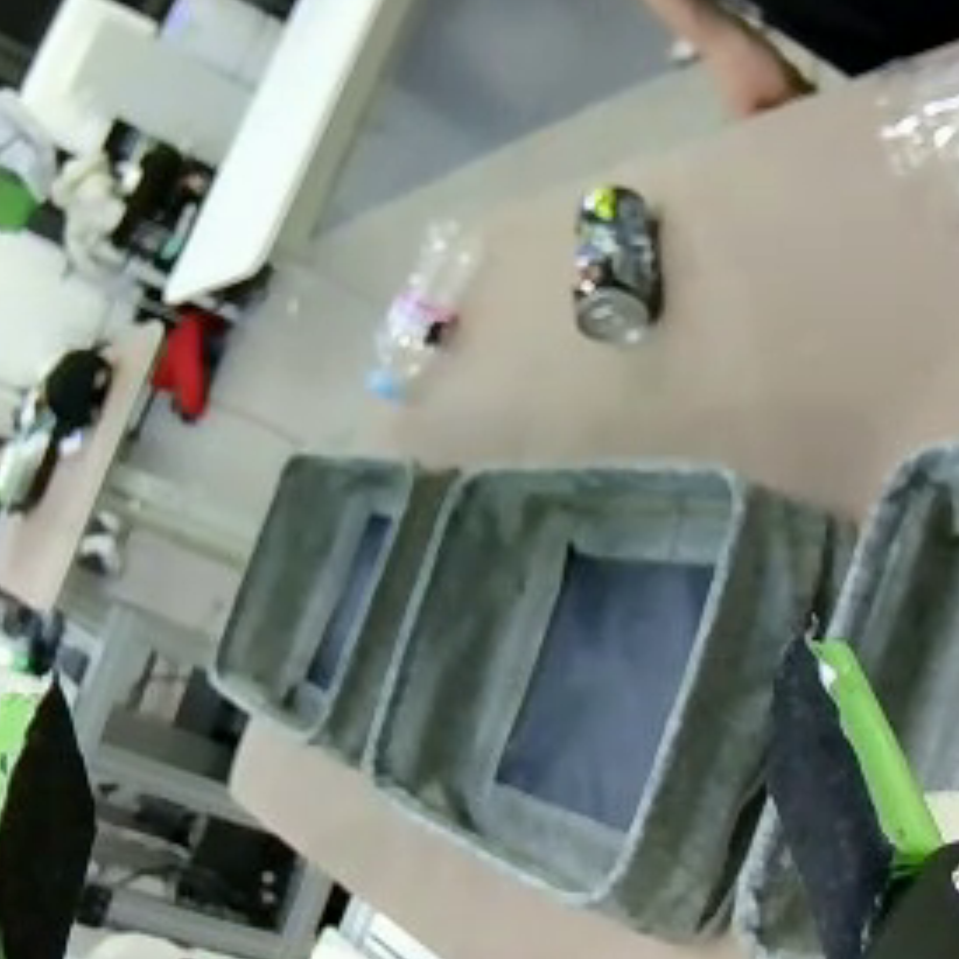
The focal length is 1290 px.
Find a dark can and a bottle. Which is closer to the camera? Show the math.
Dark can: pixel (621, 278), depth ≈ 85.4 cm
Bottle: pixel (428, 309), depth ≈ 115.4 cm
Depths: 85.4 < 115.4
Answer: dark can
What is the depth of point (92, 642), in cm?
235.1
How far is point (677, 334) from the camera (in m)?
0.835
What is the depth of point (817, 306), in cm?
71.1
